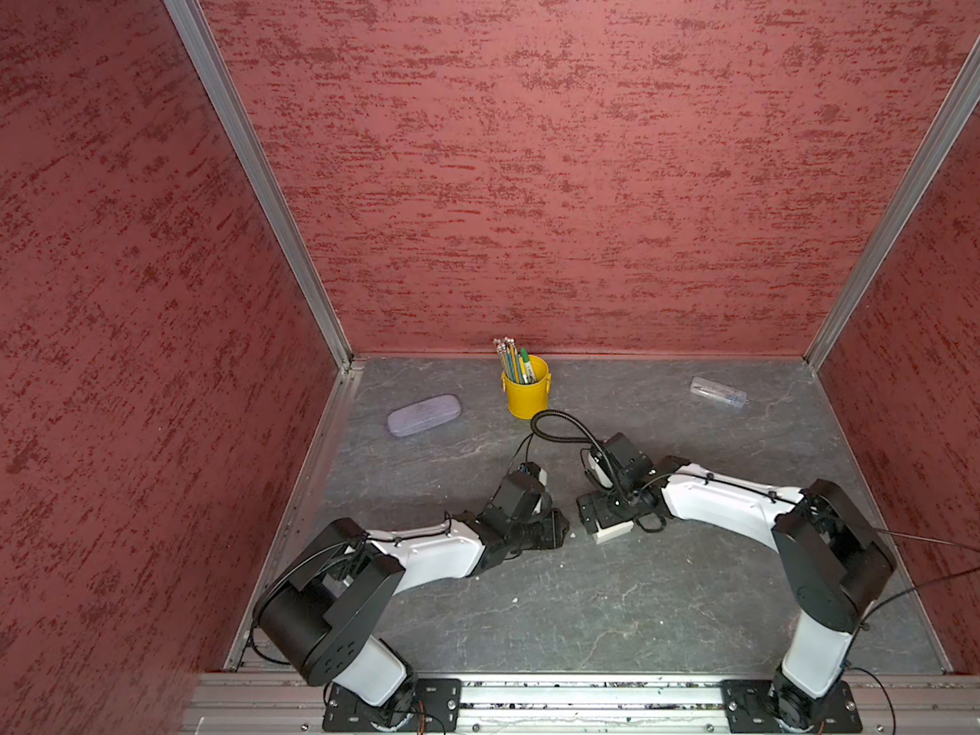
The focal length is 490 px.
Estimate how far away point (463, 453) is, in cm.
105.7
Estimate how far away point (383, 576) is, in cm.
46.1
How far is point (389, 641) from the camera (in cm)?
81.6
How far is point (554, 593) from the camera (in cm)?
87.1
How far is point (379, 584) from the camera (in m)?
0.457
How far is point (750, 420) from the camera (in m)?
1.120
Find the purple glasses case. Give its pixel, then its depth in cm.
(411, 417), 107.4 cm
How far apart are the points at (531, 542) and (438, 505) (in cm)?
26.5
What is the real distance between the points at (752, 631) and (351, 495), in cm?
78.8
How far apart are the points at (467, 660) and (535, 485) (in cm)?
31.8
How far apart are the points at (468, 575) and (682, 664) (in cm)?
40.8
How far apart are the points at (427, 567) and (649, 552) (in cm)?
49.3
